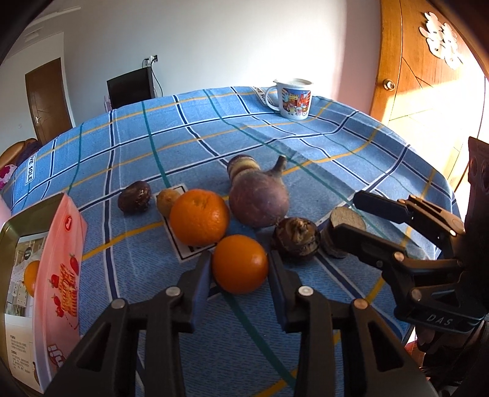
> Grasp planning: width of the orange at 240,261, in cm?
around 3.4 cm
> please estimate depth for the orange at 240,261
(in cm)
around 10.3 cm
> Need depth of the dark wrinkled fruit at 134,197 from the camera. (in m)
around 0.156 m
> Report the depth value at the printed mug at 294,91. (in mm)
around 348 mm
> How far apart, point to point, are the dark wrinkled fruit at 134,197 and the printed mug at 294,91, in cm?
around 38.9 cm
